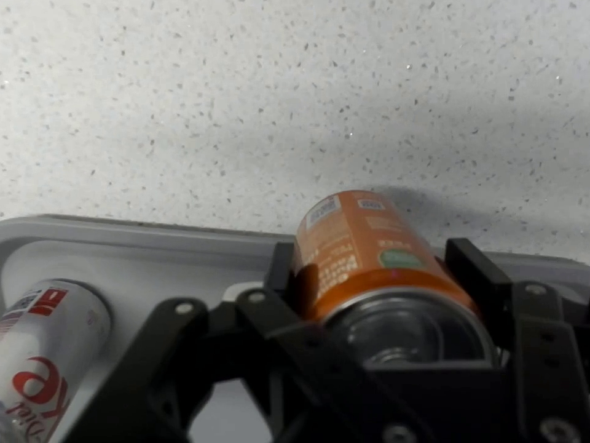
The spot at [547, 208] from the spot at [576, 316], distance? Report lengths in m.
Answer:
approx 0.159 m
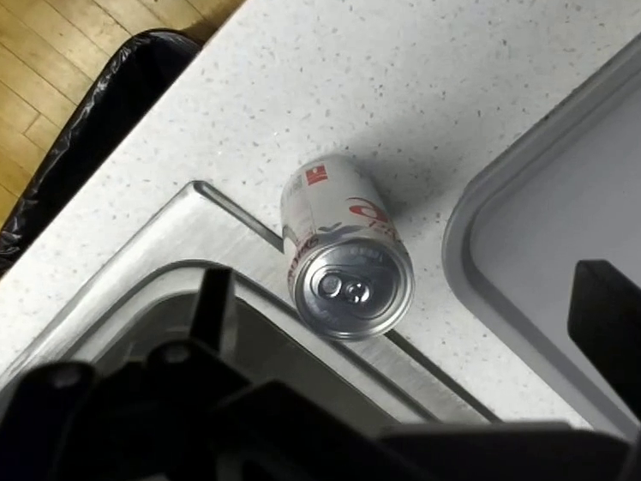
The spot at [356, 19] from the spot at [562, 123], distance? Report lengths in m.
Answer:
approx 0.125 m
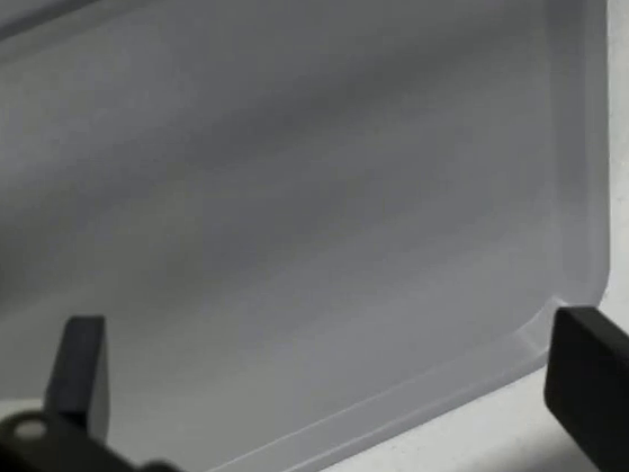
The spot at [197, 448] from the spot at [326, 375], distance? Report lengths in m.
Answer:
approx 0.081 m
